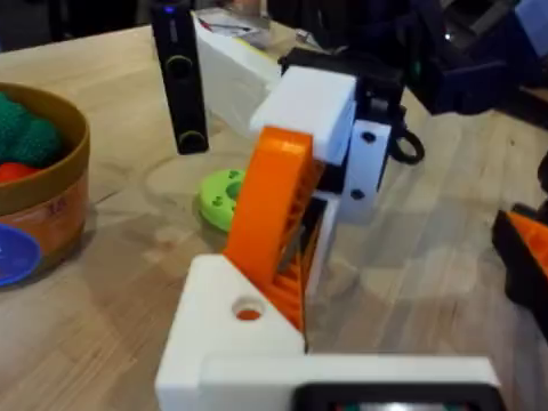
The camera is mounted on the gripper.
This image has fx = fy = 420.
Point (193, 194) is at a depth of 44.0 centimeters.
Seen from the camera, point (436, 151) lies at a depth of 65.1 centimeters.
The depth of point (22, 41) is 252.1 centimeters.
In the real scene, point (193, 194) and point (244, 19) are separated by 54.2 centimeters, point to point.
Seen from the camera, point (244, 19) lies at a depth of 84.4 centimeters.
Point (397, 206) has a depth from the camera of 50.3 centimeters.
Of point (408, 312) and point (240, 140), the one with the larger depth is point (240, 140).
